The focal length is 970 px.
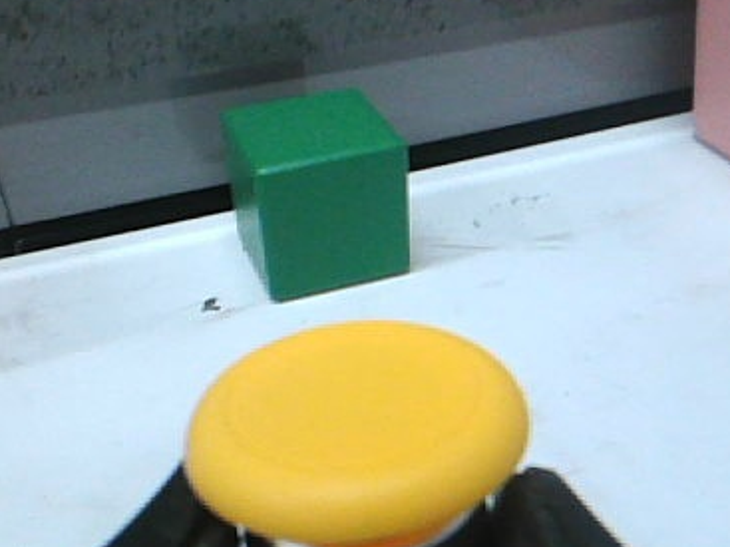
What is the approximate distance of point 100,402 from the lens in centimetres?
27.7

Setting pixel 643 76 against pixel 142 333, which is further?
pixel 643 76

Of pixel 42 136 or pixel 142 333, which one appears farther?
pixel 42 136

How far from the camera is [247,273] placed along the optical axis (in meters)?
0.330

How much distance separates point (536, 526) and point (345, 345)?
3.1cm

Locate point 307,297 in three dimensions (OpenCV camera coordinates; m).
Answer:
(-0.019, 0.008, 0.315)

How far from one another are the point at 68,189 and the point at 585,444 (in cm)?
20.0

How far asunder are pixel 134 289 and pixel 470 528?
0.784 ft

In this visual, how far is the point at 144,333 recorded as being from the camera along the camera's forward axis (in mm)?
303

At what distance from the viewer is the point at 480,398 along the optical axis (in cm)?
10.5

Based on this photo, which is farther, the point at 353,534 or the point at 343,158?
the point at 343,158

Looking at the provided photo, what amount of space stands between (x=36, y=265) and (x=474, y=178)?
16.4 centimetres

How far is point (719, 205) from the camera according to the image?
35.3cm

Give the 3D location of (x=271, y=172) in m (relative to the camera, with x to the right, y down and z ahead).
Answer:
(-0.028, -0.030, 0.290)

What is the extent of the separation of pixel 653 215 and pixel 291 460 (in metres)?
0.278

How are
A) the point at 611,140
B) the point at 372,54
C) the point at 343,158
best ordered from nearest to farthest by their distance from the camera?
the point at 343,158, the point at 372,54, the point at 611,140

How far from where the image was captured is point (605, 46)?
1.272 feet

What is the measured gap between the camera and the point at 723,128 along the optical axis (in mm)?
372

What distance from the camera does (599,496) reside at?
238mm

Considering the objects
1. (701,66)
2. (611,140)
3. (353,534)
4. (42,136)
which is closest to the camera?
(353,534)

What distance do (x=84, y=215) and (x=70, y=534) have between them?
0.148 meters

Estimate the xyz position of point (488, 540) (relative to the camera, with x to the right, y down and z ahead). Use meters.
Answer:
(0.014, 0.030, 0.108)

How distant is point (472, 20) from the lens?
35.8 centimetres
